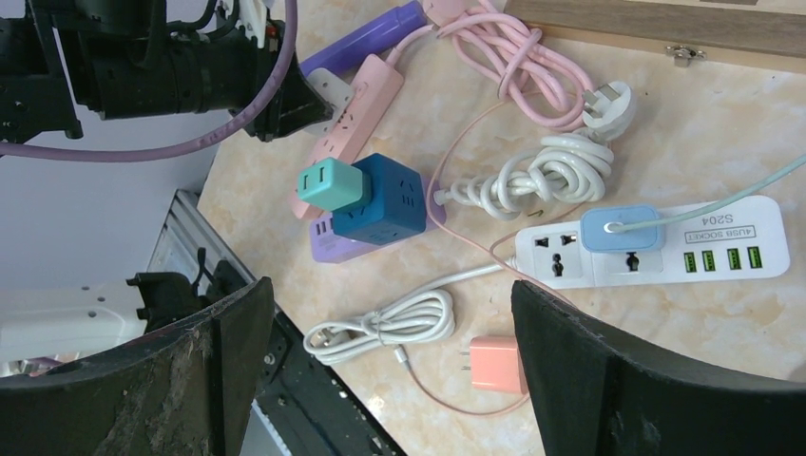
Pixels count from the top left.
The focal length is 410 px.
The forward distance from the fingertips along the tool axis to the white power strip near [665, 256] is 76 mm.
